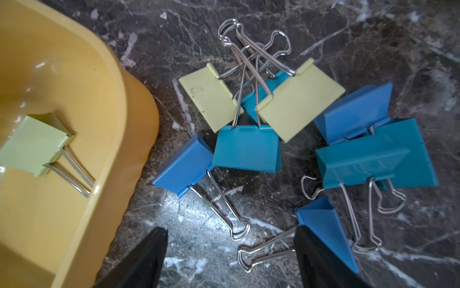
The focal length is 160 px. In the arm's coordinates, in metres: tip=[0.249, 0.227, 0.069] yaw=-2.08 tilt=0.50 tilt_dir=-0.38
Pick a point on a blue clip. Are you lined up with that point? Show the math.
Blue clip: pixel (358, 111)
Going straight down, the gripper lands at: (233, 203)
Error right in the picture ≈ 0.097 m
Error up in the picture ≈ 0.076 m
Picture right, in the arm's axes = (cos(yaw), sin(yaw)) = (cos(-2.08), sin(-2.08)) = (-0.487, -0.873)
Picture up, in the arm's axes = (-sin(yaw), cos(yaw)) = (0.873, -0.487)
Move = error right × picture right + error up × picture up = 0.097 × (-0.487, -0.873) + 0.076 × (0.873, -0.487) = (0.019, -0.122) m
New position = tip + move = (0.249, 0.227) + (0.019, -0.122) = (0.268, 0.105) m
Length of the move = √(0.019² + (-0.122)²) = 0.123 m
Lined up (within 0.02 m)? 0.123 ≥ 0.02, so no
